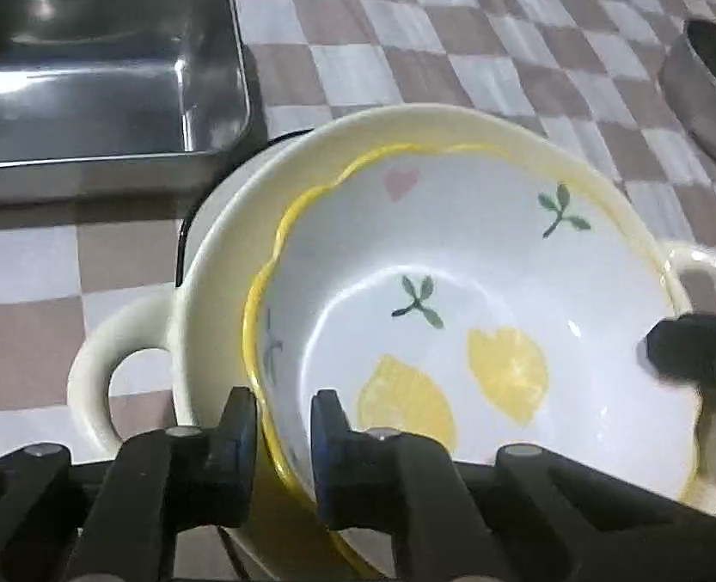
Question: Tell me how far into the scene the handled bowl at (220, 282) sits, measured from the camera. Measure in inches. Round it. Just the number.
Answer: 7

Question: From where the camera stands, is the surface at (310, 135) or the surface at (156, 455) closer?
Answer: surface at (156, 455)

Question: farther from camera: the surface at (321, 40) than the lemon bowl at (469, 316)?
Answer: Yes.

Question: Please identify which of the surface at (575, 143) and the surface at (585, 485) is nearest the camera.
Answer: surface at (585, 485)

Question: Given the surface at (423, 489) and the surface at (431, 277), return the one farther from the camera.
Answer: surface at (431, 277)

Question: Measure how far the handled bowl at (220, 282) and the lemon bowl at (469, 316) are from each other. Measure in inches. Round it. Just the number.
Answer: 3

